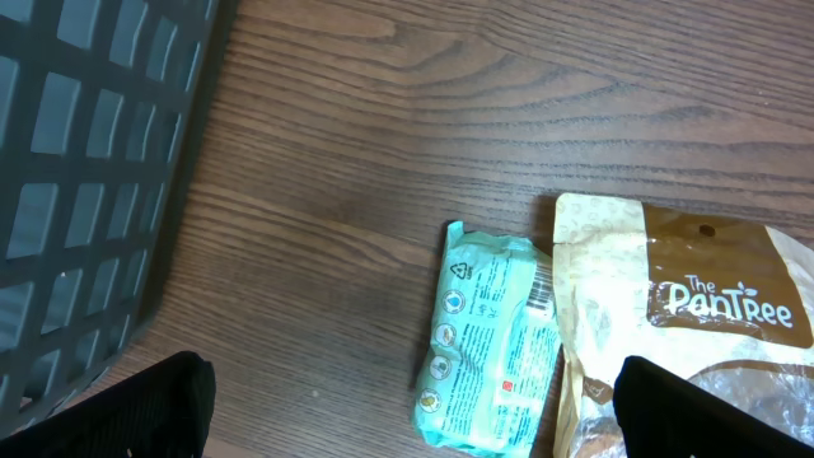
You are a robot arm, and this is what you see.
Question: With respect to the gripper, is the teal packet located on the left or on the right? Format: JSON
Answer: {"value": "right"}

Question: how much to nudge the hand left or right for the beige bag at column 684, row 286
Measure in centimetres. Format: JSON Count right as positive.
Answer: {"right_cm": 13.4}

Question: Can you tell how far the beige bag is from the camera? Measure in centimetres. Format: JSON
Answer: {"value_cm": 19.8}

